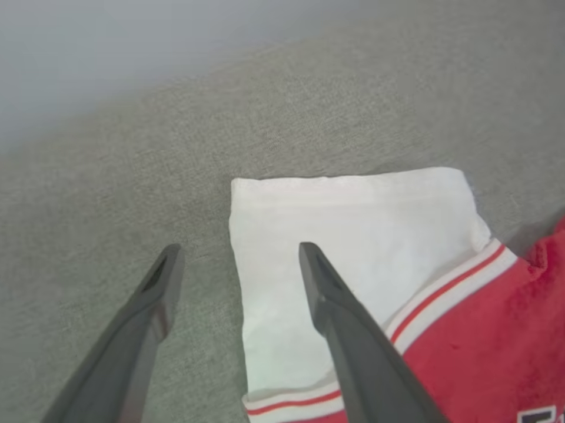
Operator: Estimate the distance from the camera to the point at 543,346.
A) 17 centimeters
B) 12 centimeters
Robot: A
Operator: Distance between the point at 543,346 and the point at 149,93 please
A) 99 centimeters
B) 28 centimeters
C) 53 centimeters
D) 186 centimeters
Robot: B
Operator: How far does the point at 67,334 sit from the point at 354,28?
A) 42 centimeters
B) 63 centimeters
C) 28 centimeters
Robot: C
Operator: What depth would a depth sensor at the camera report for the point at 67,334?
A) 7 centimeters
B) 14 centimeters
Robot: B
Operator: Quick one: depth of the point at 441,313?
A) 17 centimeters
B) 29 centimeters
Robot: A
